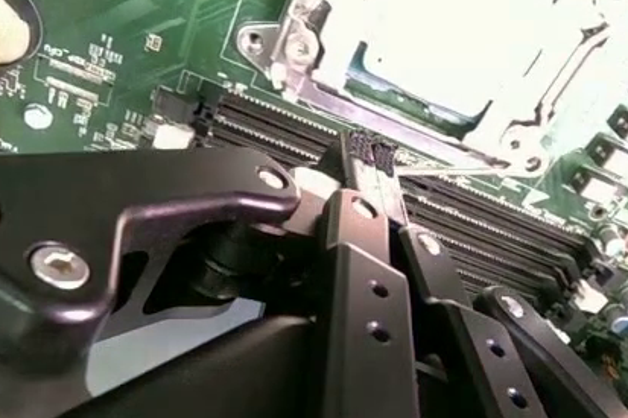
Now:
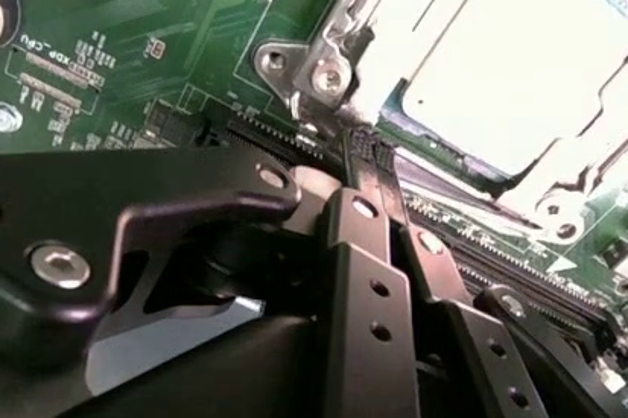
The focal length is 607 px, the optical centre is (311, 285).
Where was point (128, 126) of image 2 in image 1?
[139, 113]
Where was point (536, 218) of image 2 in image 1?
[502, 154]
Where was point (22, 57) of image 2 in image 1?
[46, 63]
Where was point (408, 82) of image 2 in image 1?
[367, 44]
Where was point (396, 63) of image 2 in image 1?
[354, 30]
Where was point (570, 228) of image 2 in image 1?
[537, 161]
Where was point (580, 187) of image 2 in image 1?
[536, 122]
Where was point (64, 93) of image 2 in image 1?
[84, 90]
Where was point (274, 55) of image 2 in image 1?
[252, 36]
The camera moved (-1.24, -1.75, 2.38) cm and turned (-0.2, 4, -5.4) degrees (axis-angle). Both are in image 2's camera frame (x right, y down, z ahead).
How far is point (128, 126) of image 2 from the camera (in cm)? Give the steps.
Match in image 1: (139, 113)
Lens distortion: small
With the camera's turn undone = (139, 113) rotated by (0.2, -4, 5.4) degrees = (110, 89)
Parallax in y = 89 - 126 = -37 px
Pixels from centre = 89 - 285 = -196 px
Depth = (focal length · move down - pixels from centre · move ahead) / parallax = (607 · (-1.75) - (-196) · 2.38) / (-37) = (-1062.25 - (-466.48)) / (-37) = -595.77 / (-37) = 16.1 cm
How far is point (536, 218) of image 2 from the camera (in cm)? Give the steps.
Match in image 1: (502, 154)
Lens distortion: small
With the camera's turn undone = (502, 154) rotated by (0.2, -4, 5.4) degrees = (468, 171)
Parallax in x = 468 - 536 = -68 px
Pixels from centre = 468 - 311 = 157 px
Depth = (focal length · move right - pixels from centre · move ahead) / parallax = (607 · (-1.24) - 157 · 2.38) / (-68) = (-752.68 - 373.66) / (-68) = -1126.34 / (-68) = 16.6 cm
